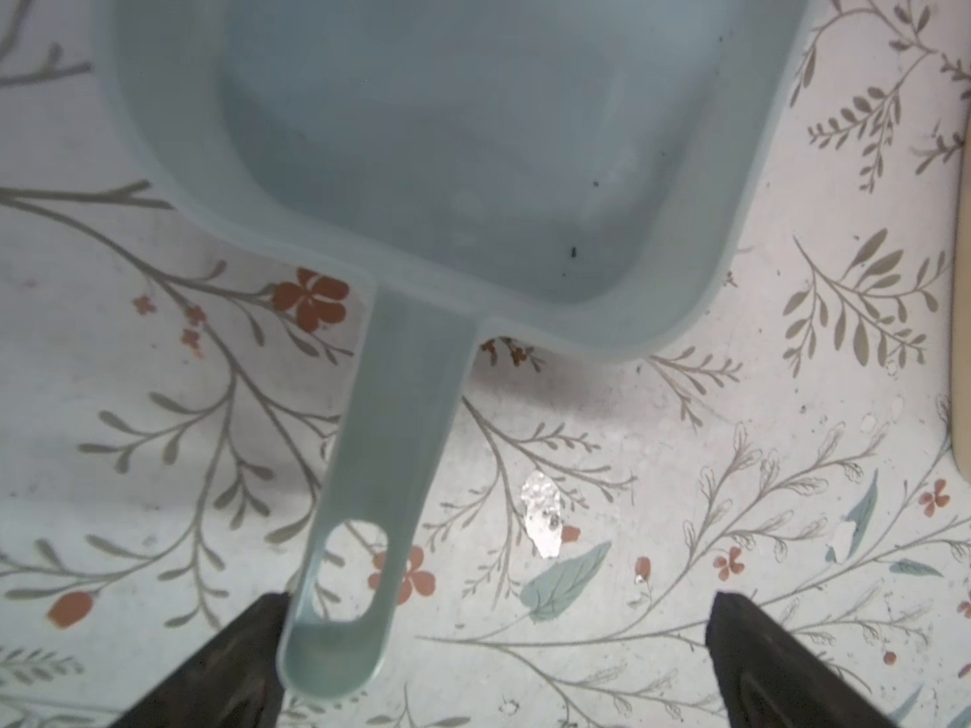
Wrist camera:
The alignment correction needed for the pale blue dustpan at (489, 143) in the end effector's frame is 0.2 centimetres to the left and 8.4 centimetres up.
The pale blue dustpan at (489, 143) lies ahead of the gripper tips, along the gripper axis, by 5.3 centimetres.
